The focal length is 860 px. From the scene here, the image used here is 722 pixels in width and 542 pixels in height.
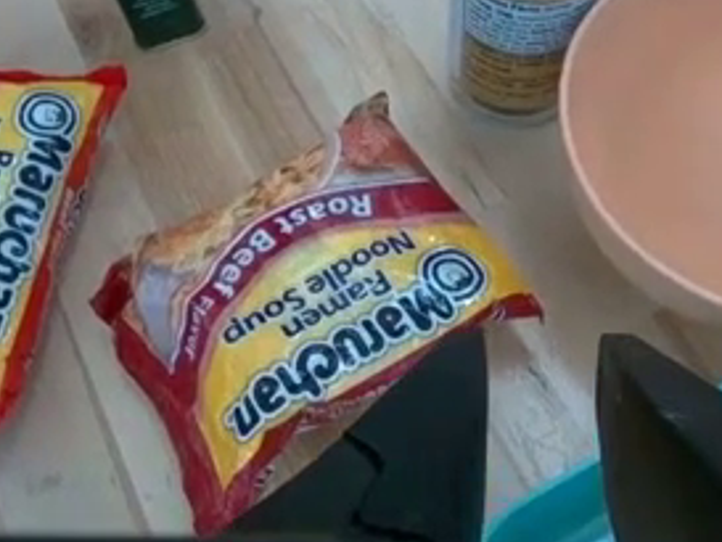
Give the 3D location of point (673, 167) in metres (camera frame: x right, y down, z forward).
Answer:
(0.127, -0.042, 0.336)

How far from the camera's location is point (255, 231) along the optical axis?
0.298 meters

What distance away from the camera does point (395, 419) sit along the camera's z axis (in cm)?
7.9

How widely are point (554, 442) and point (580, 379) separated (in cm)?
2.6

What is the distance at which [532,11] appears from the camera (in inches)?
11.42

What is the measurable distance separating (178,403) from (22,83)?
0.464ft

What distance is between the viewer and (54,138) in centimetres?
33.4

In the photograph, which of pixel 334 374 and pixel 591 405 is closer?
pixel 334 374

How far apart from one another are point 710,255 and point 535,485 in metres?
0.112

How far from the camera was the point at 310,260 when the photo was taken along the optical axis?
0.288 m

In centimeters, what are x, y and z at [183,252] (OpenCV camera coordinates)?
(-5.9, -0.7, 30.3)

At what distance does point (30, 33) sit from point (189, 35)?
2.82 inches

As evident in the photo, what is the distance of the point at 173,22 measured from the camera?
382 millimetres

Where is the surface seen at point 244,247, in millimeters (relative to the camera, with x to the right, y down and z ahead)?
(-38, -8, 295)

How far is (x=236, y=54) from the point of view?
1.276 feet

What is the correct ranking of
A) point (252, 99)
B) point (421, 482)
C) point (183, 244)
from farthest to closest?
point (252, 99) > point (183, 244) > point (421, 482)

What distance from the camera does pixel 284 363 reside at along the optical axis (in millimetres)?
270

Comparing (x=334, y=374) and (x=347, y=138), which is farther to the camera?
(x=347, y=138)

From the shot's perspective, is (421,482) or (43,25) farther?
(43,25)

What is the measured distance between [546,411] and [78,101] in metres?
0.214

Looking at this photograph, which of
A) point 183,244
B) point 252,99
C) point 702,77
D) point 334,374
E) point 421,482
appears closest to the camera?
point 421,482

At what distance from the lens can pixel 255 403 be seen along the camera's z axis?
0.877 feet

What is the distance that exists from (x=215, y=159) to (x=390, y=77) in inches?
3.29
